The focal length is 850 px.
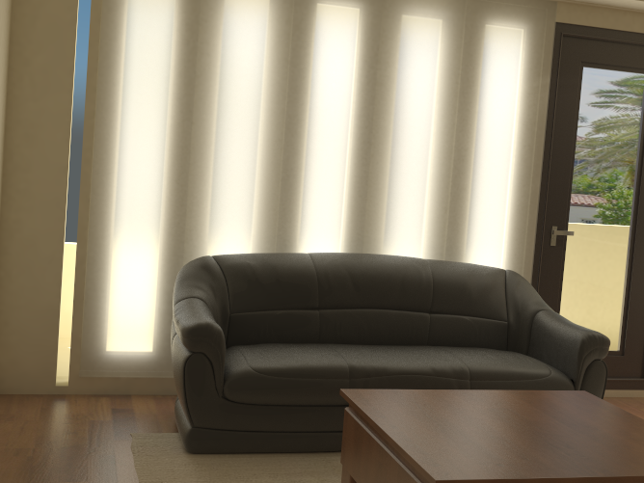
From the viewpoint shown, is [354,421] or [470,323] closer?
[354,421]

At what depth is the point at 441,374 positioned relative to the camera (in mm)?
4395

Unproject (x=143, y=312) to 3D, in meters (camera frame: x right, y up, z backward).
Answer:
(-1.04, -0.42, -4.99)

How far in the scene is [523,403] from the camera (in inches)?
145

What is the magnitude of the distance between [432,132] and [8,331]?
9.14ft

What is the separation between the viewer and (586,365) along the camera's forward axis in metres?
4.63

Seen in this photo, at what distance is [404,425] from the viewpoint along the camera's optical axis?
3237 millimetres

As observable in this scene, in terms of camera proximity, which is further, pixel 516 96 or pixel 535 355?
pixel 516 96

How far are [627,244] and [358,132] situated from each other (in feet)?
6.89

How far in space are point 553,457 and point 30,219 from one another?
3147 millimetres

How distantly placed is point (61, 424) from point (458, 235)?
2643mm

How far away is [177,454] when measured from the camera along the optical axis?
410 centimetres

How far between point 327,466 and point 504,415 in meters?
1.02

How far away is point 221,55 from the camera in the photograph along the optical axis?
4950mm

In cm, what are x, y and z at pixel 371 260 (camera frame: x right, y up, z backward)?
(29, -11, -501)

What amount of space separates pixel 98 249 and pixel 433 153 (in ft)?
6.96

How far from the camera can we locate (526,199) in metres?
5.57

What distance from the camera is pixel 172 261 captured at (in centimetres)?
500

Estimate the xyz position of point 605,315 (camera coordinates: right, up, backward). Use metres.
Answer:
(1.94, -0.51, -5.91)

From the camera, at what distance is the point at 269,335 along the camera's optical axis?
15.5ft

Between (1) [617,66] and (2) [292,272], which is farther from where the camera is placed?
(1) [617,66]

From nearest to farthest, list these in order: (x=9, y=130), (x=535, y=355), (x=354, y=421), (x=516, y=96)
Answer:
(x=354, y=421) → (x=9, y=130) → (x=535, y=355) → (x=516, y=96)

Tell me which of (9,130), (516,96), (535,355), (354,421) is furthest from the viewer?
(516,96)
